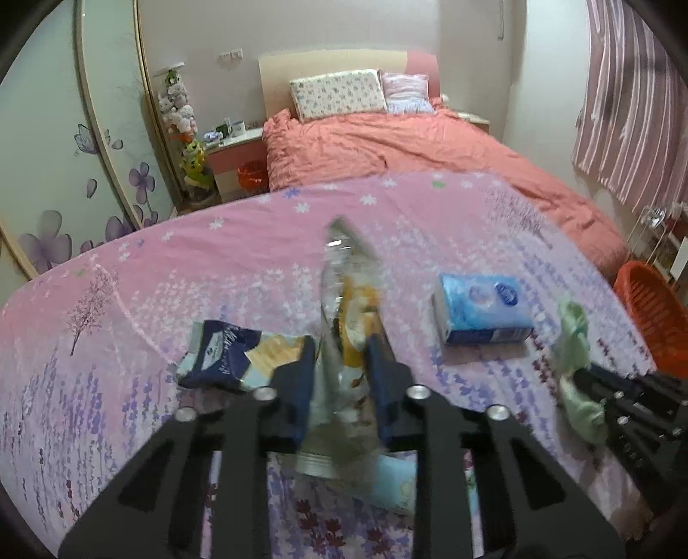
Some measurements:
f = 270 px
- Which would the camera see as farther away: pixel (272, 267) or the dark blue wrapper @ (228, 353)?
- Pixel (272, 267) lies farther out.
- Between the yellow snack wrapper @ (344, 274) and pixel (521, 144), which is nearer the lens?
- Pretty sure it's the yellow snack wrapper @ (344, 274).
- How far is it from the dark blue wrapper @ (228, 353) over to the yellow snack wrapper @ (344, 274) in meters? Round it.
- Around 0.08 metres, point to point.
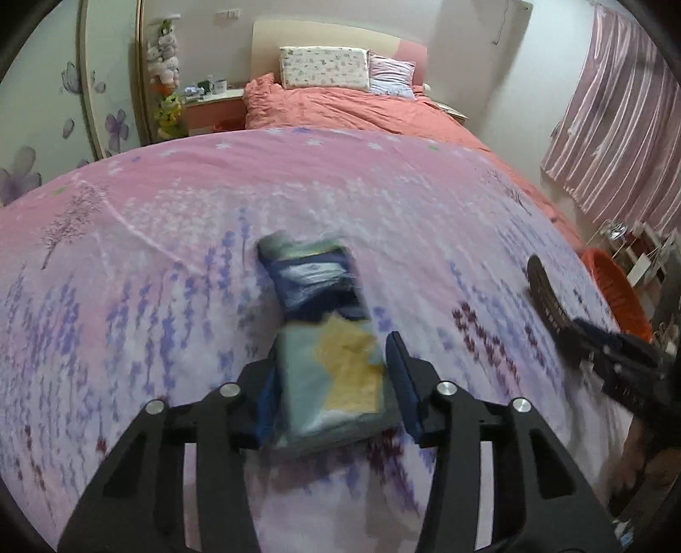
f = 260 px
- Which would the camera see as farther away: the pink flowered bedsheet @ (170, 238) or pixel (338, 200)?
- Pixel (338, 200) lies farther out.
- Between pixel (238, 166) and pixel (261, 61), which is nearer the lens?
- Pretty sure it's pixel (238, 166).
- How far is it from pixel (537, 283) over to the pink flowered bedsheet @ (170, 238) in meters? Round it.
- Around 0.30 metres, point to point.
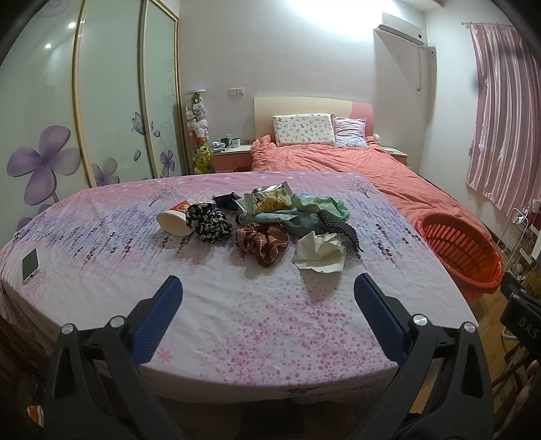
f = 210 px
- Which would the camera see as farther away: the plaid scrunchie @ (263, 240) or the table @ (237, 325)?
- The plaid scrunchie lies farther out.
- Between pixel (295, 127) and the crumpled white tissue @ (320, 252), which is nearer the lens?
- Pretty sure it's the crumpled white tissue @ (320, 252).
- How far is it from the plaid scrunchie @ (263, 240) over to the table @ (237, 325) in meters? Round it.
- Around 0.13 metres, point to point.
